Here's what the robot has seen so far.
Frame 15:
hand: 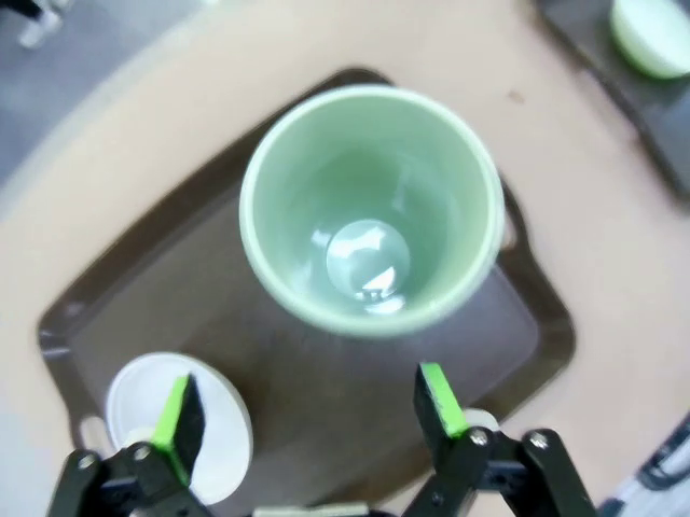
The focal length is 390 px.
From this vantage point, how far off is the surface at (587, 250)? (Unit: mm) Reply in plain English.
About 280 millimeters.
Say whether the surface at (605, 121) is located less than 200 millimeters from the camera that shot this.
No
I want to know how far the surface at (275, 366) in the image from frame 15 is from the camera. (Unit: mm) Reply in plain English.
It's roughly 287 millimeters from the lens.
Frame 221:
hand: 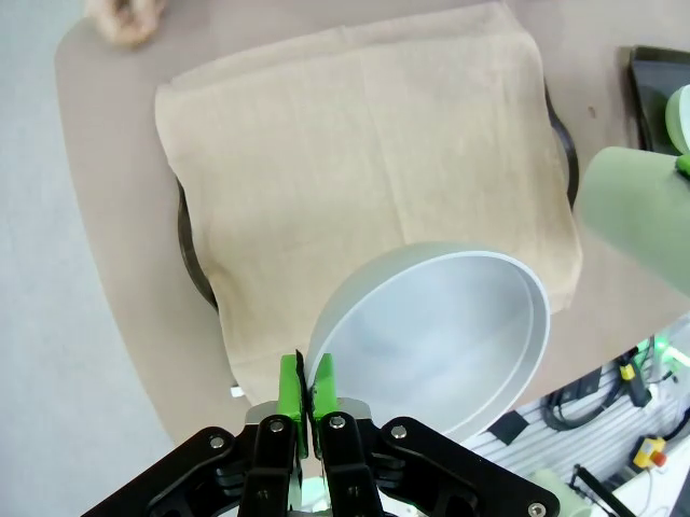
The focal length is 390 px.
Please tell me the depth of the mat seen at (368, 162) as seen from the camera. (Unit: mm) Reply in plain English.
About 370 millimeters from the camera.
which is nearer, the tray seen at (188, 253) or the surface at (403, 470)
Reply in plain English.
It looks like the surface at (403, 470) is nearer.
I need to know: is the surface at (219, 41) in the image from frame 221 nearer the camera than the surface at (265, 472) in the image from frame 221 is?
No
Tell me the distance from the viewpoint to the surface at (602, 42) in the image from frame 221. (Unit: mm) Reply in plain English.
Around 380 millimeters.
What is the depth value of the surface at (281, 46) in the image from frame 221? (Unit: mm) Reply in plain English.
It's roughly 344 millimeters from the lens.
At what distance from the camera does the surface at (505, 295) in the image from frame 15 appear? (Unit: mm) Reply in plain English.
The surface at (505, 295) in the image from frame 15 sits about 279 millimeters away.
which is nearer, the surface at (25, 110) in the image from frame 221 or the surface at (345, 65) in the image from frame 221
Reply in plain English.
The surface at (345, 65) in the image from frame 221 is closer to the camera.
